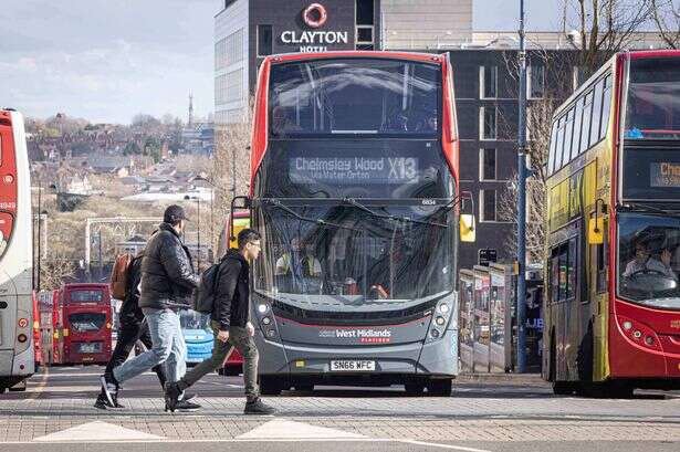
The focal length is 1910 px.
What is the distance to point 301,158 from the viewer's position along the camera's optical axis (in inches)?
963

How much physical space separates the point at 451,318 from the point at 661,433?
8.34 metres

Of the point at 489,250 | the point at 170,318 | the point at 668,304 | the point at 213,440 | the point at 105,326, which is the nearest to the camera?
the point at 213,440

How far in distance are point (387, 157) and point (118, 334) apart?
519cm

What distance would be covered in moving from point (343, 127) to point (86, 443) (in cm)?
1017

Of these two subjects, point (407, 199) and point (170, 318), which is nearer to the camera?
point (170, 318)

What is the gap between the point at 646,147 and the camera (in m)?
23.1

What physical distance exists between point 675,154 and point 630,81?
1.05 meters

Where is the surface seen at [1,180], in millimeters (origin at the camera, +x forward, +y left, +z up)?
(25703, 4549, 610)

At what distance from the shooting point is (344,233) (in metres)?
24.5

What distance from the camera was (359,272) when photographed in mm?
24438

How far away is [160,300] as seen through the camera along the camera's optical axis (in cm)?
1858

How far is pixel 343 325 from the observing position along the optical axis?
24.4m

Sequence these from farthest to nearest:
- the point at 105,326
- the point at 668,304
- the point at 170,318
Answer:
the point at 105,326 → the point at 668,304 → the point at 170,318

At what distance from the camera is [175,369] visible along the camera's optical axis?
18.7m

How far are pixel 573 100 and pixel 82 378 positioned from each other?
2112cm

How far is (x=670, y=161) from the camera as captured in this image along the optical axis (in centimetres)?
2323

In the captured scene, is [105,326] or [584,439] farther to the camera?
[105,326]

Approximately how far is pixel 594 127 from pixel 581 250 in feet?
5.92

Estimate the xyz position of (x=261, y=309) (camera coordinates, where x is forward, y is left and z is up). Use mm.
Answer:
(24328, 999, -1069)

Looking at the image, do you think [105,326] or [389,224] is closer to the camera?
[389,224]

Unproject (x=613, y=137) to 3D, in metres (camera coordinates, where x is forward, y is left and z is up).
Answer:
(23.19, -3.31, 1.07)

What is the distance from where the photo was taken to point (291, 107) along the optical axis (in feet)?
80.7
